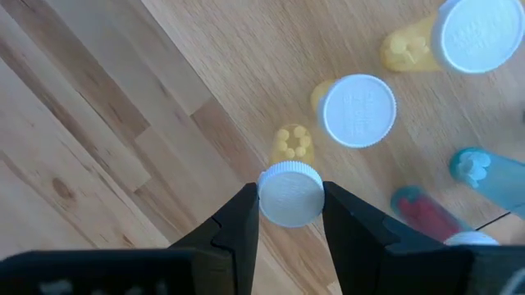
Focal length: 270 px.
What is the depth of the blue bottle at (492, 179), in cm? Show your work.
Actual size: about 2.2 cm
Endpoints: (484, 195), (504, 157)
Apparent size = sqrt((504 - 484)^2 + (195 - 157)^2) = 43 px
Depth = focal length * actual size / apparent size = 270 * 2.2 / 43 = 13.8 cm
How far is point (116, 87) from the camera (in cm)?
30.0
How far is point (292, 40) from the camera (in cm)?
14.6
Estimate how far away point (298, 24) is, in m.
0.143
